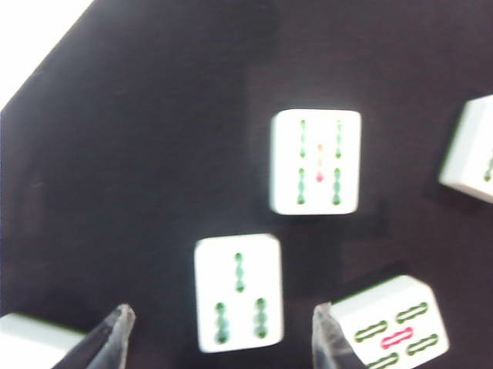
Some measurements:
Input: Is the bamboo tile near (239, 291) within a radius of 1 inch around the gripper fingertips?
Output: no
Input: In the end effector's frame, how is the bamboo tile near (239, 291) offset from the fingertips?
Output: right by 0.003 m, then down by 0.029 m, then forward by 0.040 m
